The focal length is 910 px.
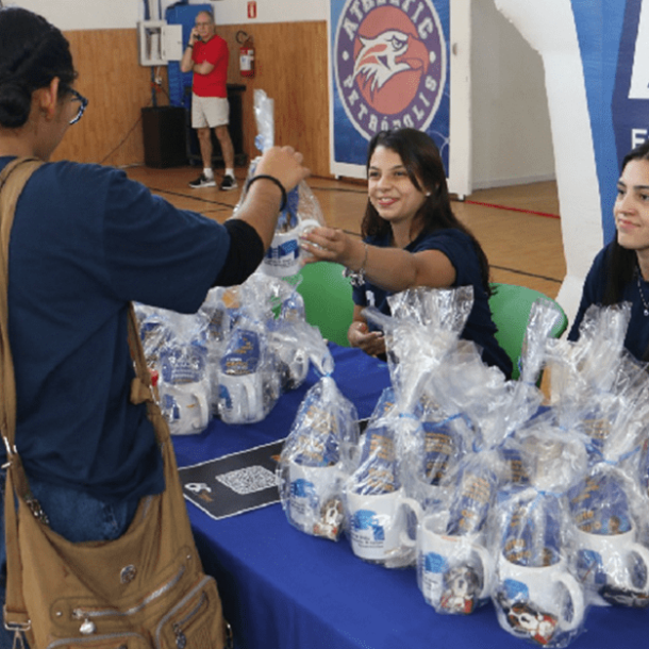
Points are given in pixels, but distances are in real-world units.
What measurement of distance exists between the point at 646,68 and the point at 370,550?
2963 mm

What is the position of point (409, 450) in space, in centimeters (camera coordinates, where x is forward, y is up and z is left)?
(142, -20, -13)

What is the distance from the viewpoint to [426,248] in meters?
2.45

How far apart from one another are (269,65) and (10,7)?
30.7ft

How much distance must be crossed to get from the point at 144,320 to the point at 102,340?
33.2 inches

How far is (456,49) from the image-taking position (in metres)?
7.80

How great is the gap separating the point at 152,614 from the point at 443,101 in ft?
23.6

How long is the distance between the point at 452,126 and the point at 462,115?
0.46ft

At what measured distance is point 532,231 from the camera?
6.78 meters

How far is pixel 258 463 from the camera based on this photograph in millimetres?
1795

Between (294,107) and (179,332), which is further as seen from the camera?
(294,107)

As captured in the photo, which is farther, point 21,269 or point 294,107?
point 294,107

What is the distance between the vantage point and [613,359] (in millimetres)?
1599

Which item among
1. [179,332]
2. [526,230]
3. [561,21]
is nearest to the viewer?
[179,332]

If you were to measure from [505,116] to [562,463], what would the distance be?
7524mm

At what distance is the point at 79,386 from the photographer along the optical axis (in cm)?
132

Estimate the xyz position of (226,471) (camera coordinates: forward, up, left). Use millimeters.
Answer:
(1770, -285, 190)

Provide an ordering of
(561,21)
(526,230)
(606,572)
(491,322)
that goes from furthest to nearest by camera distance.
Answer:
(526,230)
(561,21)
(491,322)
(606,572)

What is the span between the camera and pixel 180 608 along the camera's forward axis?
4.63ft

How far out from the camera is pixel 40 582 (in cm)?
131

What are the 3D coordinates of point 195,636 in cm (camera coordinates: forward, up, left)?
(142, -48, 20)

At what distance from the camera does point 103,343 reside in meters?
1.33

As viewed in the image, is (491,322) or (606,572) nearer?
(606,572)
